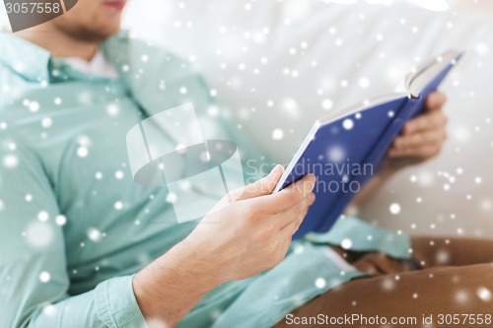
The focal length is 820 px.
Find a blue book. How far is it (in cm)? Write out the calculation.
Location: (357, 143)
Endpoints: (294, 237), (450, 50)
Size in the image = sqrt((450 - 294)^2 + (237 - 50)^2) = 244 px
Actual size ≈ 27.0 cm
Distance from the camera = focal length * actual size / size in the image = 820 * 27.0 / 244 = 90.7 cm
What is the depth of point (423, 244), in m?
1.108
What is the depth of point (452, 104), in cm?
110.8
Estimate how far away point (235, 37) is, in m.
1.122
